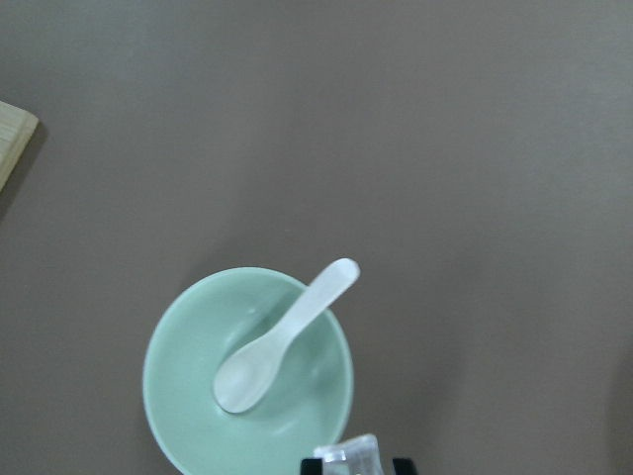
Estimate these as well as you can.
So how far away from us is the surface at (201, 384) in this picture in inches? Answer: It's about 12.2in away.
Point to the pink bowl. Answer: I don't see any pink bowl in this image.
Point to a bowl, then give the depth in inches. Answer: (183, 381), 11.9in
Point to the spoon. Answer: (281, 341)
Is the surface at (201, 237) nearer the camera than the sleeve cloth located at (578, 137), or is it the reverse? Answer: The camera can't see the sleeve cloth from here.
